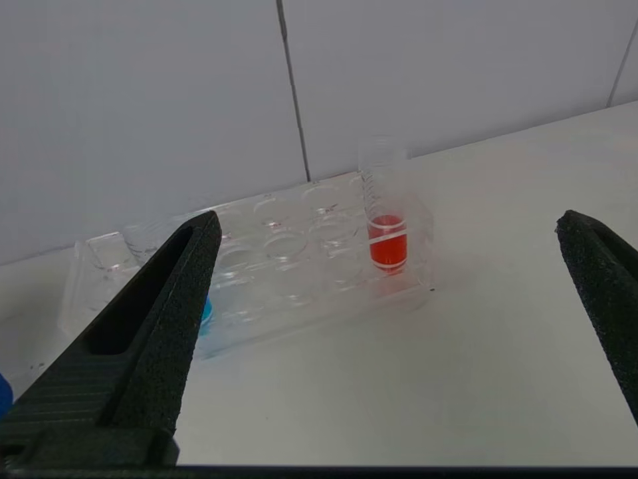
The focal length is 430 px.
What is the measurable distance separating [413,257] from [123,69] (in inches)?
11.05

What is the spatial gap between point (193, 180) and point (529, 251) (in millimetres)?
320

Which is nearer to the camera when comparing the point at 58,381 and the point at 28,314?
the point at 58,381

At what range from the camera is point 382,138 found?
45.9 cm

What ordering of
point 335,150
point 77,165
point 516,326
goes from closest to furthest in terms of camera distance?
point 516,326, point 77,165, point 335,150

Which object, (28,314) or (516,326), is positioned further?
(28,314)

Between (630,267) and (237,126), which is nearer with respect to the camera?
(630,267)

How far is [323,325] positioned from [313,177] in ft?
0.609

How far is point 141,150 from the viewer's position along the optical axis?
0.393 meters

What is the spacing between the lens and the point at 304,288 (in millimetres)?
348

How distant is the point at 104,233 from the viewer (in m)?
0.432

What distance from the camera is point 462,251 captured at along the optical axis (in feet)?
1.218

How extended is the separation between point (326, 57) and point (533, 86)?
253 mm

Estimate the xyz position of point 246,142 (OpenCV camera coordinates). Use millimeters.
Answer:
(-69, -94, 418)

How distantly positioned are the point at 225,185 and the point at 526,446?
34.1 centimetres

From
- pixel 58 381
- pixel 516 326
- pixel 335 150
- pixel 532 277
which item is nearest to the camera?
pixel 58 381

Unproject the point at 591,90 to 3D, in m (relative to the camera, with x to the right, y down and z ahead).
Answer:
(0.334, -0.183, 0.495)

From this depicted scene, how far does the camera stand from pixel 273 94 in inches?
15.51

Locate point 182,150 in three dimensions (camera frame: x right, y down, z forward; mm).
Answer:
(-125, -82, 405)

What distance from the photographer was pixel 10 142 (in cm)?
35.9

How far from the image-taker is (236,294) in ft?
1.136

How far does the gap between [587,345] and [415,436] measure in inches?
5.54

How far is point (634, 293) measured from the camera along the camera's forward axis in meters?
0.083
